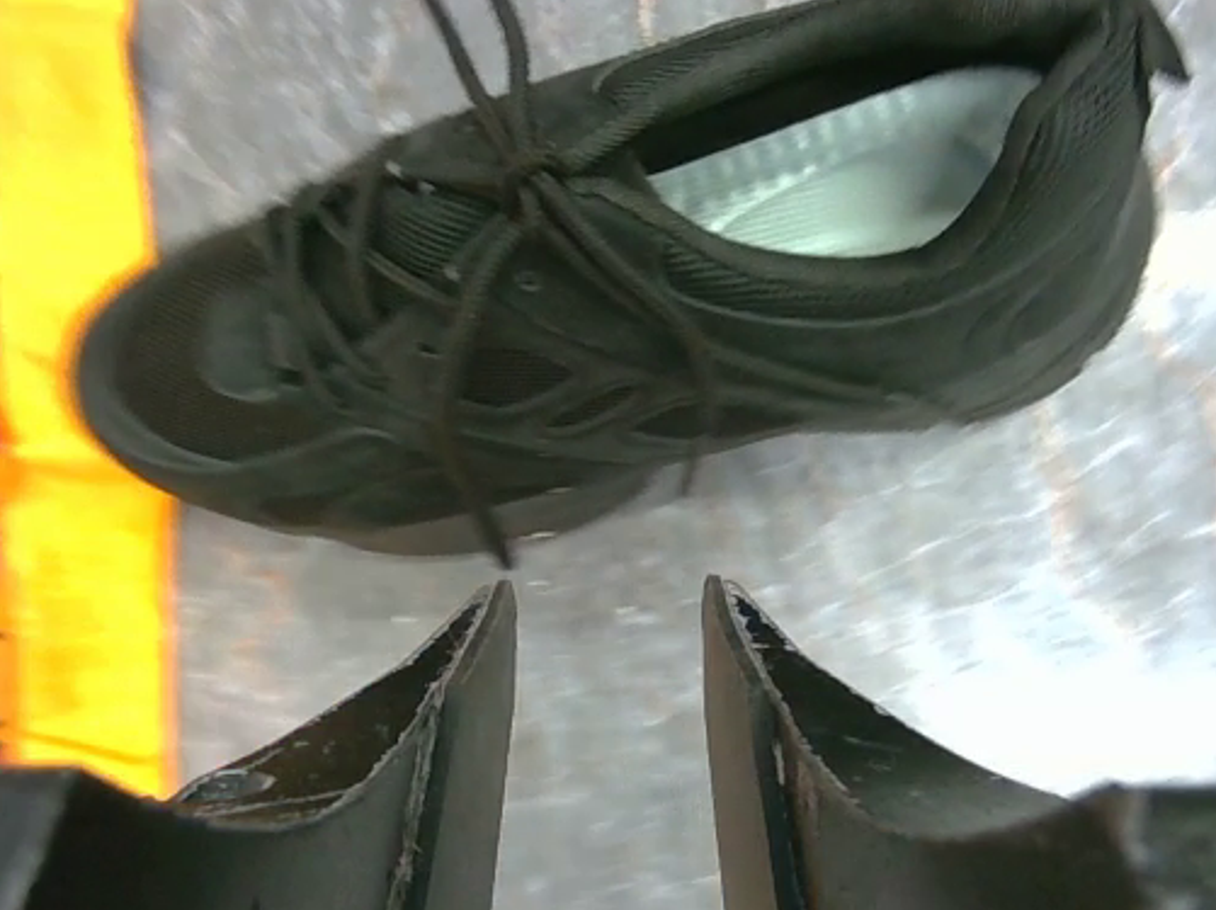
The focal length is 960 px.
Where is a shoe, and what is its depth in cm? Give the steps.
Pixel: (860, 209)
Endpoints: (271, 210), (1132, 299)
Apparent size = √((1132 − 271)² + (299 − 210)²) = 866 px
Actual size ≈ 19.8 cm
Depth = focal length × actual size ÷ apparent size = 960 × 19.8 ÷ 866 = 21.9 cm
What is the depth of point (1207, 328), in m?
0.25
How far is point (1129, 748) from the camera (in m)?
0.25
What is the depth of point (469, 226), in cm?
18.7
